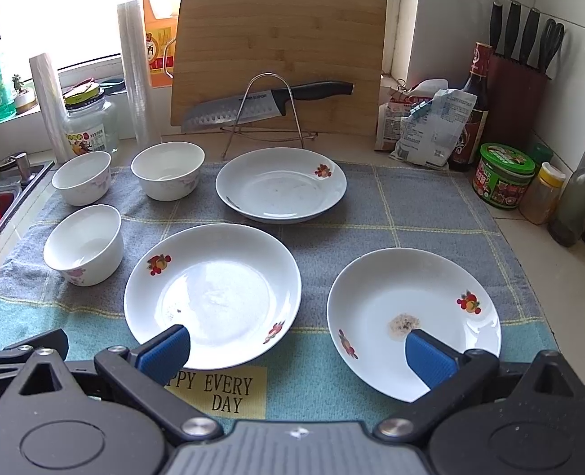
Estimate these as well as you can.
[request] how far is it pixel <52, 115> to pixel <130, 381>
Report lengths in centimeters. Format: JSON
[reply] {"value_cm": 69.1}
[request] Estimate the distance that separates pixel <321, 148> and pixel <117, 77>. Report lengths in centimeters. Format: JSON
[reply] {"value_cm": 49.5}
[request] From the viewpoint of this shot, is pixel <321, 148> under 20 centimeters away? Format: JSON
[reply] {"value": false}
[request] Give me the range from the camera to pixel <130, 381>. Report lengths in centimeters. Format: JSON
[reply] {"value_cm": 6.9}
